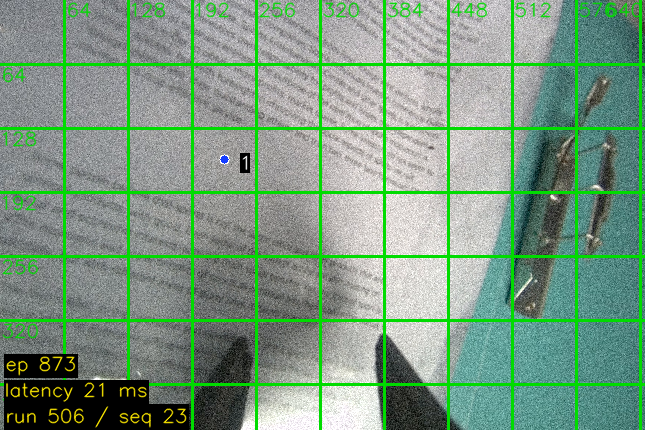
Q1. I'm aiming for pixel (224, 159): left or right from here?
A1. Left

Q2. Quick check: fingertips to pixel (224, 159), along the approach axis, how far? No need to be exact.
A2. ~0.03 metres

